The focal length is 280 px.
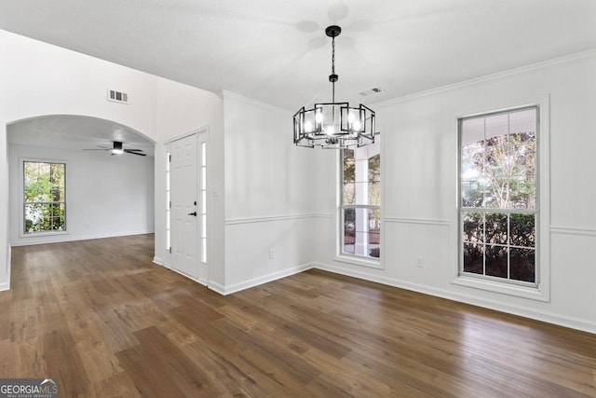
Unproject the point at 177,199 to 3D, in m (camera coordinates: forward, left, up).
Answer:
(4.61, 2.00, -0.02)

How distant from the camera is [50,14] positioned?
6.54 ft

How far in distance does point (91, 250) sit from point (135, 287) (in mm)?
3775

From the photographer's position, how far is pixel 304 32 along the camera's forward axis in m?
2.26

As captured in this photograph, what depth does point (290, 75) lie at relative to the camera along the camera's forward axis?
313 cm

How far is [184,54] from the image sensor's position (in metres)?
2.62

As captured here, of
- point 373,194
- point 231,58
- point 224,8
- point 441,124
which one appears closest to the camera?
point 224,8

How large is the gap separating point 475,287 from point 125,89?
6029 mm

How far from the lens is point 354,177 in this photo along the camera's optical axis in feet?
14.6

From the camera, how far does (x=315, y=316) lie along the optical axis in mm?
2910

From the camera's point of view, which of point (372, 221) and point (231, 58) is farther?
point (372, 221)

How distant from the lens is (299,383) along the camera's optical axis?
1885 mm

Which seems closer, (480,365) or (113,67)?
(480,365)

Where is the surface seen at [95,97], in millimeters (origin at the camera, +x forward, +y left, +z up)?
(4523, 3289, 1648)

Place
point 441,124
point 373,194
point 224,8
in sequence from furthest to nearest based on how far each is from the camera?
point 373,194 → point 441,124 → point 224,8

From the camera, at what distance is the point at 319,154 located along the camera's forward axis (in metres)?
4.77

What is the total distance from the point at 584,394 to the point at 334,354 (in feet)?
5.21

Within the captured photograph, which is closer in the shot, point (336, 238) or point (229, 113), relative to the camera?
point (229, 113)

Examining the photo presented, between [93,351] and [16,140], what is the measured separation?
24.0 feet

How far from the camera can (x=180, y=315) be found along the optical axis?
2945 millimetres

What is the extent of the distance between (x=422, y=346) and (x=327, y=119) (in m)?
2.52

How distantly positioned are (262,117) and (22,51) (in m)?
3.52

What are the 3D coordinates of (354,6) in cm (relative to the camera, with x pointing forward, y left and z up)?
(195, -39, 134)
